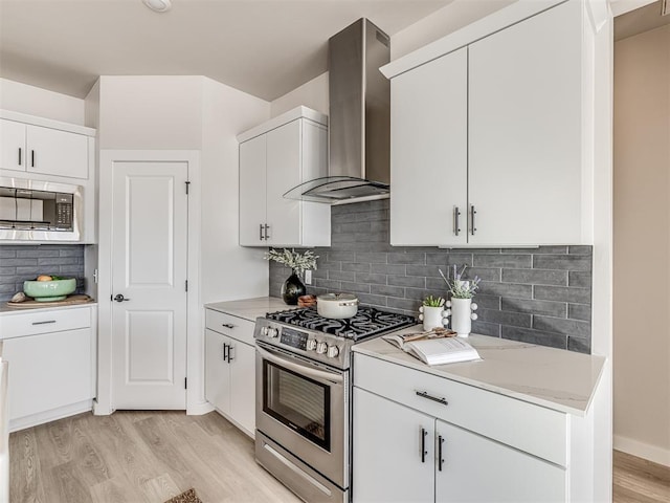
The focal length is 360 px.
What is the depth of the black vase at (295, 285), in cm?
289.5
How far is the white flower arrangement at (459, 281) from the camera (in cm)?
194.2
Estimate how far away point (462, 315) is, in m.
1.914
